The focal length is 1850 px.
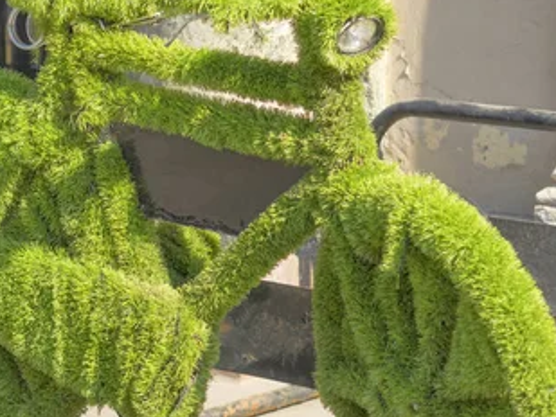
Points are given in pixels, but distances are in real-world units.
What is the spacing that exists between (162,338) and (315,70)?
2.71 feet

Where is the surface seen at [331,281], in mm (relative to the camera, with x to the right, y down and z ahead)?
(135, 182, 4618)

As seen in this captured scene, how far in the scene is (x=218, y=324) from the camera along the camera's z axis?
4.90 meters

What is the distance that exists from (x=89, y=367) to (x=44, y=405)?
31 cm

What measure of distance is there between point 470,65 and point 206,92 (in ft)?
4.84

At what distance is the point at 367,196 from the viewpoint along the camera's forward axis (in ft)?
14.7

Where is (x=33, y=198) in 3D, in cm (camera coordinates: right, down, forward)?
(-68, -3, 510)

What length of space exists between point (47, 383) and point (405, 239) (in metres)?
1.30

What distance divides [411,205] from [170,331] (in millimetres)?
810

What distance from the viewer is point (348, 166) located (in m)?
4.60

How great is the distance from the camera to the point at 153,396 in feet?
15.9

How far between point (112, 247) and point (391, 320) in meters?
0.90

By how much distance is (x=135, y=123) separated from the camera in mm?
4900

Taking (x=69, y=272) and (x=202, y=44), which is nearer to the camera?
(x=69, y=272)

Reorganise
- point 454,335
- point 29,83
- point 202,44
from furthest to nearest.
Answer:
point 202,44 → point 29,83 → point 454,335

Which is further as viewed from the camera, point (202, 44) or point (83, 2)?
point (202, 44)

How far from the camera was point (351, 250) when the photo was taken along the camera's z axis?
14.9 feet

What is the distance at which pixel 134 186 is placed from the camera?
5.02 meters

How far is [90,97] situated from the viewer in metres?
4.95

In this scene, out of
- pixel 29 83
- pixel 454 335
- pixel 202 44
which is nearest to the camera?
pixel 454 335

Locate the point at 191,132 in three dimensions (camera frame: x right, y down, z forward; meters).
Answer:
(-0.22, -0.20, 4.79)

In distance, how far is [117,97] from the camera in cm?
493

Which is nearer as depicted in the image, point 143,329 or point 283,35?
point 143,329
